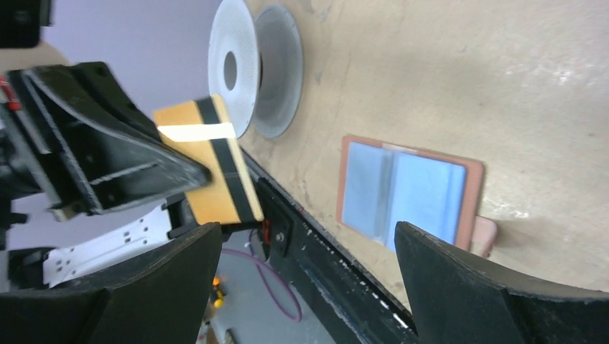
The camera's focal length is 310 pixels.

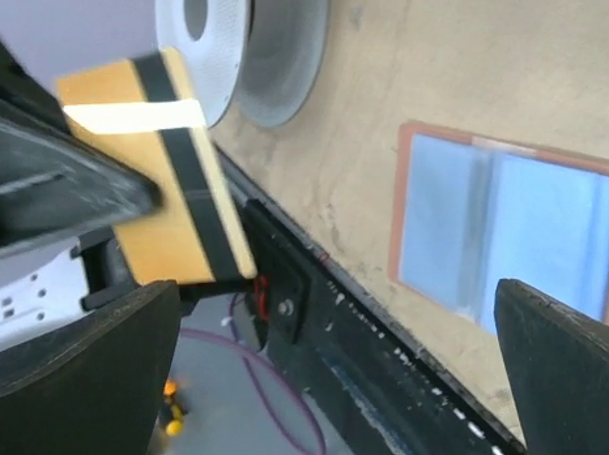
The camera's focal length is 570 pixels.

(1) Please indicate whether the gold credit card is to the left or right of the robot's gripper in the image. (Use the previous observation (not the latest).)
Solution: Left
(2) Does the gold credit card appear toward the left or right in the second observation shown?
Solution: Left
